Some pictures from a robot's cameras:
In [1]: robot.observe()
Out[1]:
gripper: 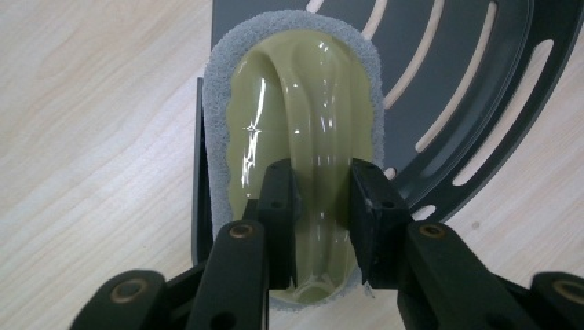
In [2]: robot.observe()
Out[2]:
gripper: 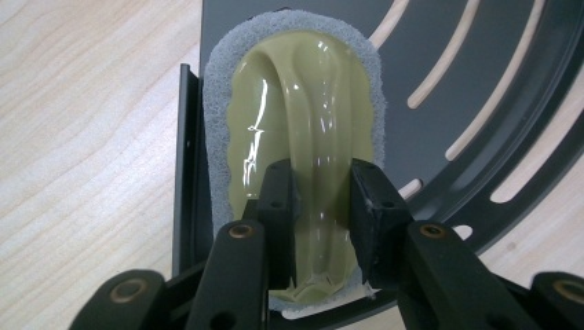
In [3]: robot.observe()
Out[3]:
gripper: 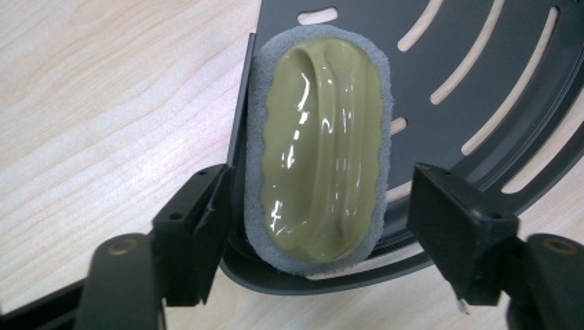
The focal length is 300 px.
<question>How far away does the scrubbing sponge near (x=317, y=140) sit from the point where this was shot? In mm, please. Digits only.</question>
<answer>140</answer>
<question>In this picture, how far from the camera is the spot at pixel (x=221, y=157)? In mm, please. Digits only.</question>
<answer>179</answer>
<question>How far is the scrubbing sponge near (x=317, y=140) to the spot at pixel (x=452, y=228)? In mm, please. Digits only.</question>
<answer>74</answer>
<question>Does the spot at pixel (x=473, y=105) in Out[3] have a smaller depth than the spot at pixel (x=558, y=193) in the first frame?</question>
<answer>yes</answer>
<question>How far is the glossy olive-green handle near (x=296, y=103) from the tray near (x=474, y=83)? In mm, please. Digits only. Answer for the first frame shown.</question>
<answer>183</answer>
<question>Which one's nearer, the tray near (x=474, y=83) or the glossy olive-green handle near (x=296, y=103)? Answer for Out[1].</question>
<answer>glossy olive-green handle</answer>
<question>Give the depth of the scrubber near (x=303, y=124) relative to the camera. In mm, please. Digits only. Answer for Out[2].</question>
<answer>92</answer>
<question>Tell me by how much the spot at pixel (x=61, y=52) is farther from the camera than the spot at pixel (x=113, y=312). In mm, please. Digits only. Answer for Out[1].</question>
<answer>127</answer>
